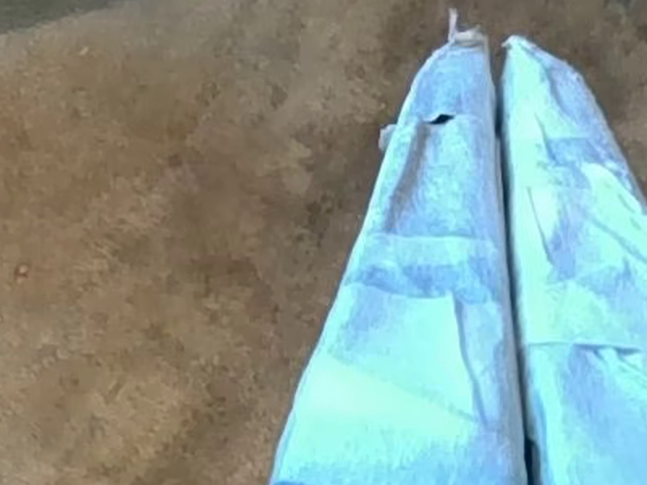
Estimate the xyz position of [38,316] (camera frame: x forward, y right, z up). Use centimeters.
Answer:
(62.1, -16.2, -4.1)

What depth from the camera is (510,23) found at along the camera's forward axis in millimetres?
575

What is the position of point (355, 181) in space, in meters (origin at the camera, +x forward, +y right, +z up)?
(0.594, 0.019, 0.035)

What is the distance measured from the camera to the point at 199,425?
0.619 m

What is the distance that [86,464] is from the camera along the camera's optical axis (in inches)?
24.71

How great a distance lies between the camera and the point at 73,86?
0.606m

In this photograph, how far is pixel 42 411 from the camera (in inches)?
24.67

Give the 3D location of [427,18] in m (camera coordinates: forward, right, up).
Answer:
(0.582, 0.060, 0.127)

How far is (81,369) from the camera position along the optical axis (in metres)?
0.622

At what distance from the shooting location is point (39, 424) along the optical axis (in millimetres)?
628

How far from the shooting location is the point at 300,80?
0.593m

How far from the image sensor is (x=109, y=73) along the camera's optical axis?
603 mm
